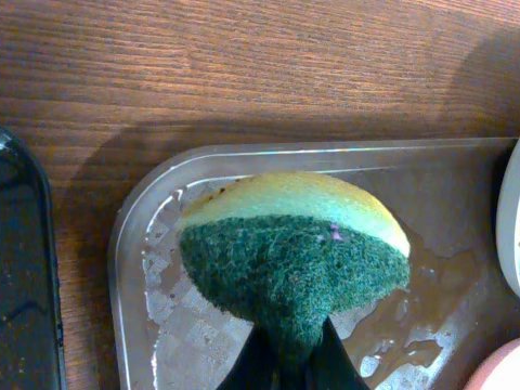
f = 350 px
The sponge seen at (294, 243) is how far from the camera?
3.1 in
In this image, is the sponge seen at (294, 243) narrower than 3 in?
yes
